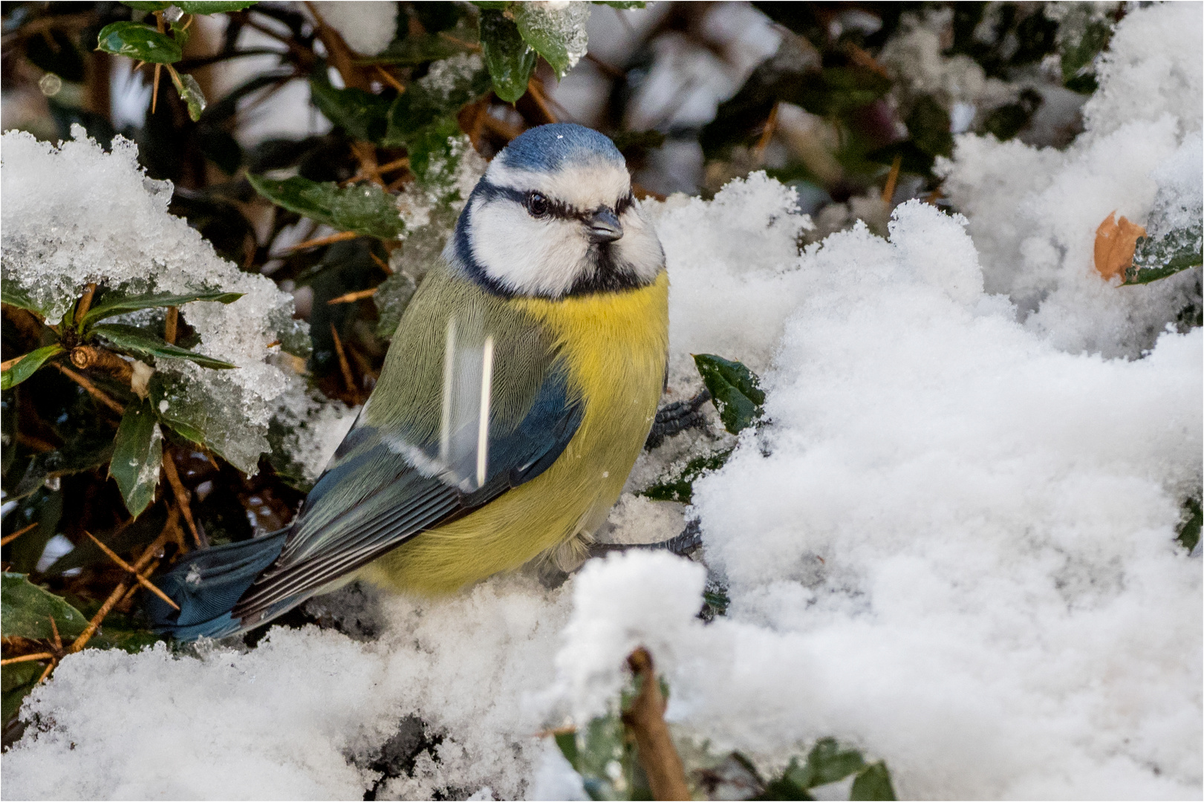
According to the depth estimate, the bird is 205 millimetres from the camera.
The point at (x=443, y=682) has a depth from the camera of 190 millimetres.
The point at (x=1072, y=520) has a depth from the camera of 154 millimetres.
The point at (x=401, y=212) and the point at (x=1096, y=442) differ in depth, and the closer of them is the point at (x=1096, y=442).
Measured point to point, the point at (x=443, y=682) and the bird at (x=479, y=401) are 44 millimetres apart.
